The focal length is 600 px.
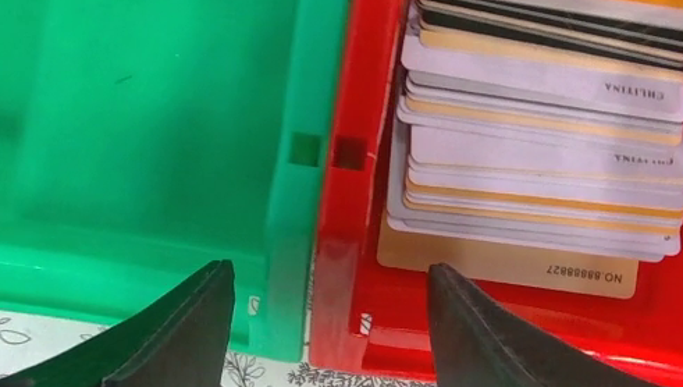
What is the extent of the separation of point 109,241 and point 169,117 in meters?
0.05

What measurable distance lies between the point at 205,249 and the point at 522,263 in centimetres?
10.3

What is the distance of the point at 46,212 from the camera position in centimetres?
20.8

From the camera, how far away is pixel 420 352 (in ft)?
0.54

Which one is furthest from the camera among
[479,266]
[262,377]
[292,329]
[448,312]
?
[262,377]

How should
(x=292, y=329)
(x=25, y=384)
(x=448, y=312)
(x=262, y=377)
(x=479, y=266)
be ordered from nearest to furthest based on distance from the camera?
(x=25, y=384) → (x=448, y=312) → (x=292, y=329) → (x=479, y=266) → (x=262, y=377)

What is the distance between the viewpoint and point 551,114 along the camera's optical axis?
0.18m

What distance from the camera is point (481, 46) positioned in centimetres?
18.0

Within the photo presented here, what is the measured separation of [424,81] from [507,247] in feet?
0.18

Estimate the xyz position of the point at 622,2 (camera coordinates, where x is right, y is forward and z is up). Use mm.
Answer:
(82, 174, 56)

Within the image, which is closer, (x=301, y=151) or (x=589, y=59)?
(x=301, y=151)

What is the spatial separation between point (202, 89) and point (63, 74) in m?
0.05

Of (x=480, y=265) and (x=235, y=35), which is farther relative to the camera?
(x=235, y=35)

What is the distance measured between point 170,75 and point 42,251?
74mm

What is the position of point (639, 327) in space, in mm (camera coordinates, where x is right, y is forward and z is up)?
(92, 184, -42)

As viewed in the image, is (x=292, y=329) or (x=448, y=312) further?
(x=292, y=329)

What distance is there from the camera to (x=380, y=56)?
5.23 inches

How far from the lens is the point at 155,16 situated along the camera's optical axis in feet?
0.69

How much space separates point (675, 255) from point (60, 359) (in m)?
0.17

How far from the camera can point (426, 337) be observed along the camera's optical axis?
16.0 cm

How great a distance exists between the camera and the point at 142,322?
0.10 meters

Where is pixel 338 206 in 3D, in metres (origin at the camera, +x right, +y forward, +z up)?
(-0.001, 0.133, -0.003)

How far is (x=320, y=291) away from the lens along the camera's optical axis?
144mm
